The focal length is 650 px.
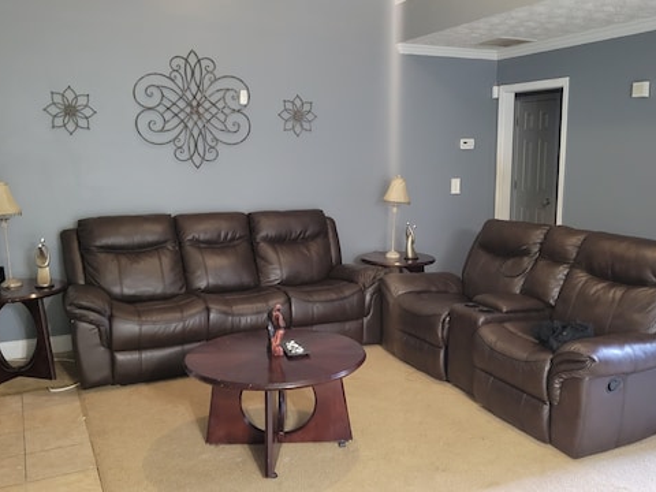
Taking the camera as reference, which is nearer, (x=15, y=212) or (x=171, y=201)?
(x=15, y=212)

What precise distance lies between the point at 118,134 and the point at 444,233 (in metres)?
2.83

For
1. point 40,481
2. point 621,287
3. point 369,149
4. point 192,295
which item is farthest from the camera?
point 369,149

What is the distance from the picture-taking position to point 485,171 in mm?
5853

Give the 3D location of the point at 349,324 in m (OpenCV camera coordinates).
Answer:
(0.15, 0.54, 4.50)

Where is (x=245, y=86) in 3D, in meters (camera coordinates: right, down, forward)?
(-0.61, -1.18, 4.86)

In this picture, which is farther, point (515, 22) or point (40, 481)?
point (515, 22)

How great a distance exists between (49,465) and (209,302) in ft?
4.52

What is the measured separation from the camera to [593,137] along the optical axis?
483cm

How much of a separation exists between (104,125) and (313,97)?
5.18ft

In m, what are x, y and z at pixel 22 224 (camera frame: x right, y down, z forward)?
(-2.01, -0.14, 4.34)

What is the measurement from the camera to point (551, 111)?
5.78 meters

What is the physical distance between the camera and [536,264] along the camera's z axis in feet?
13.4

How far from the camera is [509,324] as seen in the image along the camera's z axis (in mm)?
3537

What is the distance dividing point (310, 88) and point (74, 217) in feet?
6.56

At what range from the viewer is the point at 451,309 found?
152 inches

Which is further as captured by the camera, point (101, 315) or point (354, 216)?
point (354, 216)

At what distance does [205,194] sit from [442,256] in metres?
2.17

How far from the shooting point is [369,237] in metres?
5.46

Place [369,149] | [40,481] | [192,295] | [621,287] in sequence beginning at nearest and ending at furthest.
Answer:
[40,481], [621,287], [192,295], [369,149]

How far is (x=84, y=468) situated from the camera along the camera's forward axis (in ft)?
9.49

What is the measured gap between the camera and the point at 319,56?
508cm

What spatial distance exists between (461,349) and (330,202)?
6.48 feet
